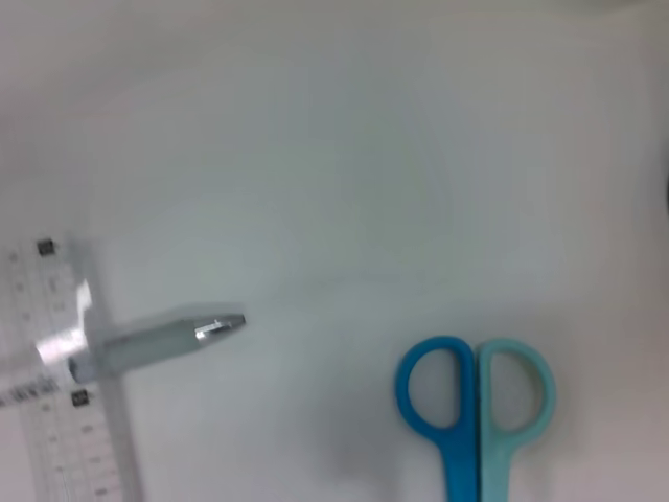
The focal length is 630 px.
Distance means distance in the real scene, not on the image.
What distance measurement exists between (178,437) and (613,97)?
20.0 centimetres

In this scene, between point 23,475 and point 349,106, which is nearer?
point 23,475

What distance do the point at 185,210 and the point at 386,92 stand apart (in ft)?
0.285

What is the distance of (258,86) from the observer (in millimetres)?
239

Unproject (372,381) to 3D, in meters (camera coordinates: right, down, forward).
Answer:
(0.011, 0.044, 0.215)

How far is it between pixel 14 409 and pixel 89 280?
0.046 metres

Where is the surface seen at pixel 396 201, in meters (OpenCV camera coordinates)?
(0.020, -0.019, 0.230)

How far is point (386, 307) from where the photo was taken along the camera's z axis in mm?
221

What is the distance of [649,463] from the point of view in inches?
8.40

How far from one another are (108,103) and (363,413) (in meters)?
0.144

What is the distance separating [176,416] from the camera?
209mm

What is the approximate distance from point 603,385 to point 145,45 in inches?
8.10

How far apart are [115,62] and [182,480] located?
151 mm

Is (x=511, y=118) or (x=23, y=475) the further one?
(x=511, y=118)

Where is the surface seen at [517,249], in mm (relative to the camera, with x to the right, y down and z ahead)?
(63, -1, 228)

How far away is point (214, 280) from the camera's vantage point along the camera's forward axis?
22.0cm

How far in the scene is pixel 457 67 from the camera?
0.244m

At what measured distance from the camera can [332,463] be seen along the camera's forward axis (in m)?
0.208

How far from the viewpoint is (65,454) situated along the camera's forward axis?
20.1 centimetres

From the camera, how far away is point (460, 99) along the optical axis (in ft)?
0.791
